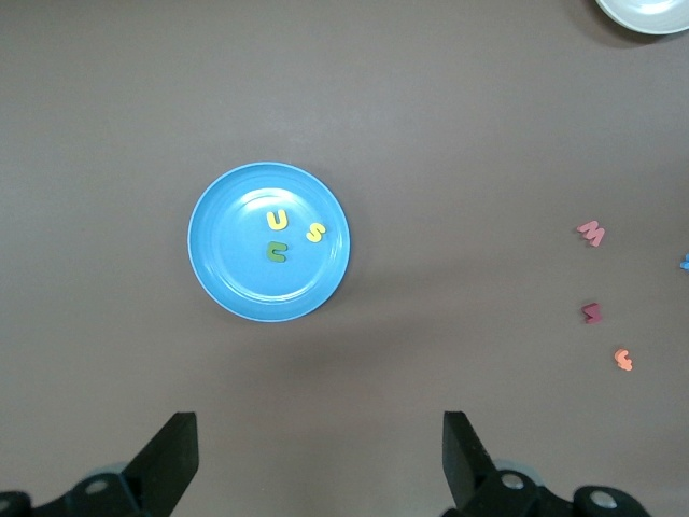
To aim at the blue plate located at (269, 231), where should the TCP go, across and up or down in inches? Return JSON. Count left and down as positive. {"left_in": 3.5, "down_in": -2.8}
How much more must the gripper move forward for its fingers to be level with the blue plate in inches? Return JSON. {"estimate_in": 14.5}
